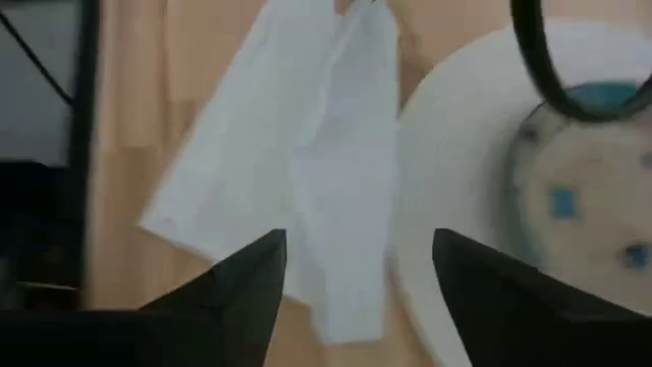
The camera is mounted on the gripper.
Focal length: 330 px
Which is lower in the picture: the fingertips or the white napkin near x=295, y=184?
In the picture, the fingertips appear lower than the white napkin near x=295, y=184.
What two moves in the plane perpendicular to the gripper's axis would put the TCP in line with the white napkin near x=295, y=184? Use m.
To line the gripper up with the white napkin near x=295, y=184 in its own frame, it should move 0.033 m to the left and 0.027 m down.
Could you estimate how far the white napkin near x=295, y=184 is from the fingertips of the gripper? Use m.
I'd put it at 0.134 m.
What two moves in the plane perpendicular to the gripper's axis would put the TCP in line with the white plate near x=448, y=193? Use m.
In the gripper frame, pointing the fingers straight at the white plate near x=448, y=193 calls for a shift of 0.077 m to the right and 0.034 m down.
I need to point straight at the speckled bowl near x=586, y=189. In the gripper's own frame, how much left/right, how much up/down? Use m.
Move the gripper 0.178 m to the right and 0.031 m down.
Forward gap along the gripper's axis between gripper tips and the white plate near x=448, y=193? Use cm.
12.7 cm.
